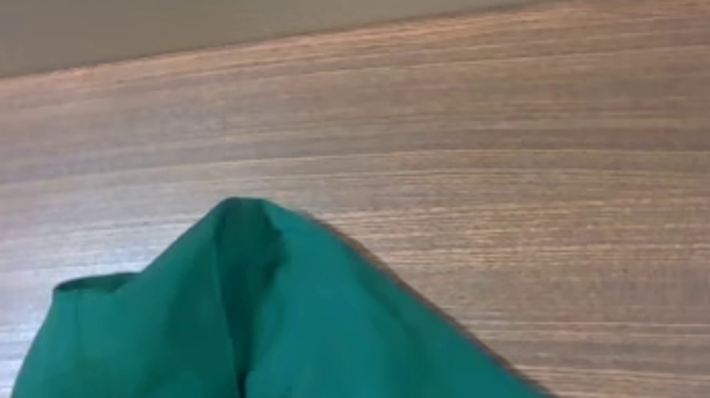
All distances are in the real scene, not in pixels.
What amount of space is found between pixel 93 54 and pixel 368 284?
30.1 centimetres

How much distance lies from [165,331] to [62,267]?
0.541ft

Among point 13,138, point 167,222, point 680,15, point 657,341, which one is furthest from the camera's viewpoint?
point 13,138

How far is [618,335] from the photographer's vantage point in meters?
0.342

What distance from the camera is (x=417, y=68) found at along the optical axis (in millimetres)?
447

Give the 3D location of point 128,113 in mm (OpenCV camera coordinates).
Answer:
(-169, -63, 510)

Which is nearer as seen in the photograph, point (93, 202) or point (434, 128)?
point (434, 128)

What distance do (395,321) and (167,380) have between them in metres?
0.124

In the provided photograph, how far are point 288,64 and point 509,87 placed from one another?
6.23 inches

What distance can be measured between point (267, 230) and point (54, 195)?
0.643 feet

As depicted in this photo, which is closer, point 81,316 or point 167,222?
point 81,316

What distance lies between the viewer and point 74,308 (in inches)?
14.12

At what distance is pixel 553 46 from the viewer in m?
0.423

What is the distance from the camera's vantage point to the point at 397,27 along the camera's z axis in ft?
1.526

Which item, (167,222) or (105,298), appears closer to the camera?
(105,298)

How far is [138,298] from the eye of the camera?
352 millimetres

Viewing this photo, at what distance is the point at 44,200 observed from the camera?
0.502 m

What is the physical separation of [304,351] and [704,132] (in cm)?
25.7

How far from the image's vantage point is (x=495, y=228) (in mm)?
387

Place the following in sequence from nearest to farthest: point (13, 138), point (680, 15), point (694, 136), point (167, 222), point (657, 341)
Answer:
point (657, 341) < point (694, 136) < point (680, 15) < point (167, 222) < point (13, 138)

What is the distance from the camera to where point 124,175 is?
1.599ft

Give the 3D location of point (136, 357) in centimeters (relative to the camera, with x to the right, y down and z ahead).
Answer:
(-11.2, 8.2, 34.1)

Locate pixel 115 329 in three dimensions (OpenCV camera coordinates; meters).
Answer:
(-0.124, 0.068, 0.346)
